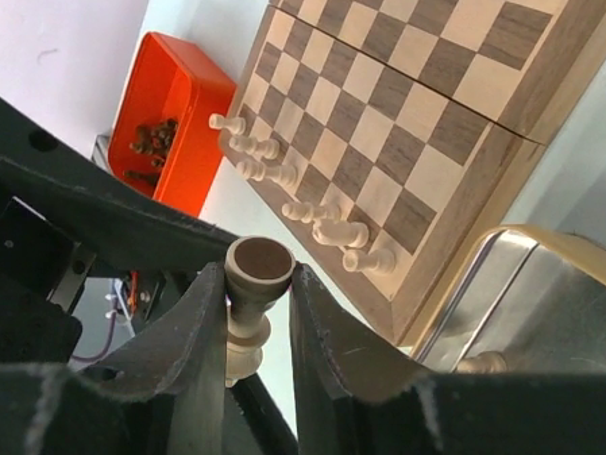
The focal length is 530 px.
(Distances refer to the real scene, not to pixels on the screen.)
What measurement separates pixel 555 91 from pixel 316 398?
9.64 inches

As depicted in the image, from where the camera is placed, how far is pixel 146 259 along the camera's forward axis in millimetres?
186

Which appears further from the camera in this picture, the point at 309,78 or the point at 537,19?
the point at 309,78

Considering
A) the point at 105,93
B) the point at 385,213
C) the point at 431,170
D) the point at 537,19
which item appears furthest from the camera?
the point at 105,93

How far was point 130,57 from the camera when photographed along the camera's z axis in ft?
2.85

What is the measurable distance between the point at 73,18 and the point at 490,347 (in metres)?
0.78

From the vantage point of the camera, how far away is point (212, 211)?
1.863 ft

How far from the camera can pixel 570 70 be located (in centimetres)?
25.8

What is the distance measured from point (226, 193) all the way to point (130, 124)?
0.720 ft

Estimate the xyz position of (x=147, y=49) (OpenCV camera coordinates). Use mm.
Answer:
(-191, -219, 629)

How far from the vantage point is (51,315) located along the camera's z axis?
0.19m

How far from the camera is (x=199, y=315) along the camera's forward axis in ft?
0.33

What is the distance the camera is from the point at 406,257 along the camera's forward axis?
322mm

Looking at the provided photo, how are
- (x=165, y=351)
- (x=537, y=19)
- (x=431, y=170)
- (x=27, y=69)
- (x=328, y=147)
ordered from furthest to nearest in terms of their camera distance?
(x=27, y=69), (x=328, y=147), (x=431, y=170), (x=537, y=19), (x=165, y=351)

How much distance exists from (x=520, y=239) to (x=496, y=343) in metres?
0.07

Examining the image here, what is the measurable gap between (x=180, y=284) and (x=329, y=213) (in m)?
0.30

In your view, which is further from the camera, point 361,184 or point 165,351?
point 361,184

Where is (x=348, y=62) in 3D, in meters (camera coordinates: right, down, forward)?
(0.032, -0.117, 0.375)

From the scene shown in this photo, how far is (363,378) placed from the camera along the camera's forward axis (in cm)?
7.2

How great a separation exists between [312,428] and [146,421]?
29 mm

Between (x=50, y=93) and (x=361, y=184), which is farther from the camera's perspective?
(x=50, y=93)

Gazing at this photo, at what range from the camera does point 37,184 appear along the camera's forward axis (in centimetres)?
15.8

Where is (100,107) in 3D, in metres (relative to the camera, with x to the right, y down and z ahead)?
(-0.354, -0.210, 0.893)
